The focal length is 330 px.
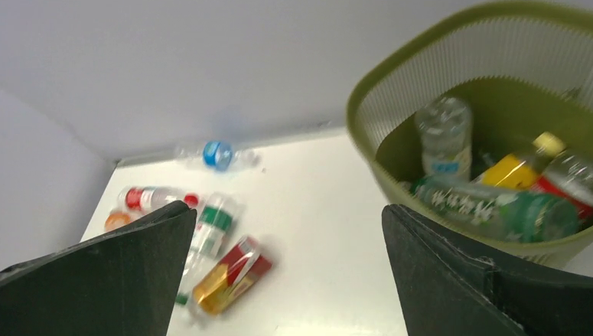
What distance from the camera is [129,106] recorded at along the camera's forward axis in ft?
2.602

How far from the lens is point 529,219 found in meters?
0.308

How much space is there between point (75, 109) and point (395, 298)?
852 millimetres

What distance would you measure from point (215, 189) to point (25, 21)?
49.4 cm

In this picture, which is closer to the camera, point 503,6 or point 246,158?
point 503,6

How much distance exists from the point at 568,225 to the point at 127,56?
0.756 m

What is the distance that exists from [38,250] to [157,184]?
0.321 meters

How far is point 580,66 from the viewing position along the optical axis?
13.39 inches

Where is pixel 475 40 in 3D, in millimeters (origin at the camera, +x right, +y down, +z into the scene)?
(214, -152, 392)

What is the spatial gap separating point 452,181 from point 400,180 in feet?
0.274

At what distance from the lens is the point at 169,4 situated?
562mm

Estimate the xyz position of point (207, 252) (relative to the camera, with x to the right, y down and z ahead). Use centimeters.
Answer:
(-17.2, 16.4, 63.8)

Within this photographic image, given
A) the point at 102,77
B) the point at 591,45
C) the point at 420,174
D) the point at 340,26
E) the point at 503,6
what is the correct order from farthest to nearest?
the point at 102,77 > the point at 340,26 > the point at 420,174 > the point at 503,6 > the point at 591,45

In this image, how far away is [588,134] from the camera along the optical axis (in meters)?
0.371

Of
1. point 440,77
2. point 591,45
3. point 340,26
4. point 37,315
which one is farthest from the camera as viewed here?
point 340,26

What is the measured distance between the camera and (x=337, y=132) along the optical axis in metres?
0.737

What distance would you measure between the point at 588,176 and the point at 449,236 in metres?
0.383

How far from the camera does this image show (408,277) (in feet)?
0.384

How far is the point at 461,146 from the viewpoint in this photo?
41.2 cm

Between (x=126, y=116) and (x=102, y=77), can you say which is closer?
(x=102, y=77)

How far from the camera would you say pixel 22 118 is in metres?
0.805

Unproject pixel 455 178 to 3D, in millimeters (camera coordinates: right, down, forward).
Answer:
(205, 14, 427)

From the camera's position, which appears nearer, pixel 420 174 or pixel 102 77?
pixel 420 174
